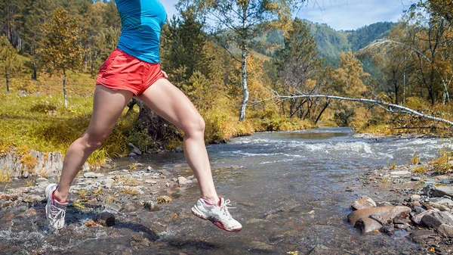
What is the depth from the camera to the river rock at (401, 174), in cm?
497.3
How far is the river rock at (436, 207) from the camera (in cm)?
287.3
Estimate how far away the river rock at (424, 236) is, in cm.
232.0
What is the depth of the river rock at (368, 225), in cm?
259.3
